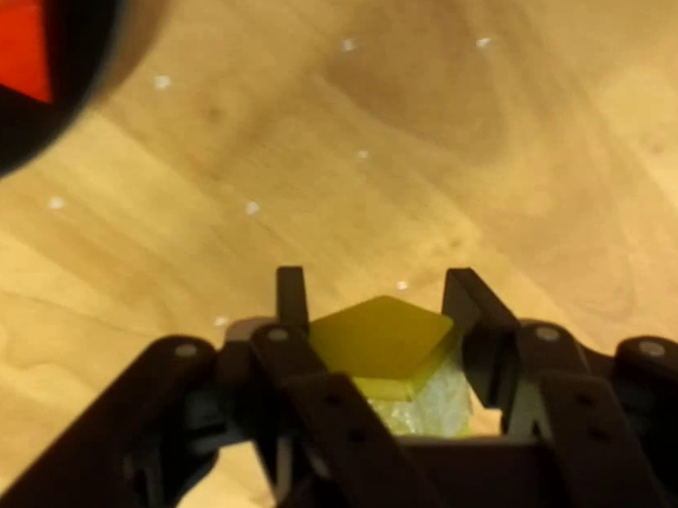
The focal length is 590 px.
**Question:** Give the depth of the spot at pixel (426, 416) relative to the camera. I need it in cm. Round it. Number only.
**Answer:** 15

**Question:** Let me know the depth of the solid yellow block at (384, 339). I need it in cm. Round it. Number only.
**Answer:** 16

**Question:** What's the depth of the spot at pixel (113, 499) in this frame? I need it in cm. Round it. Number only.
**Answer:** 8

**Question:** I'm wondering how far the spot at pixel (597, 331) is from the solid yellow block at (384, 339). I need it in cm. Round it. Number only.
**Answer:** 26

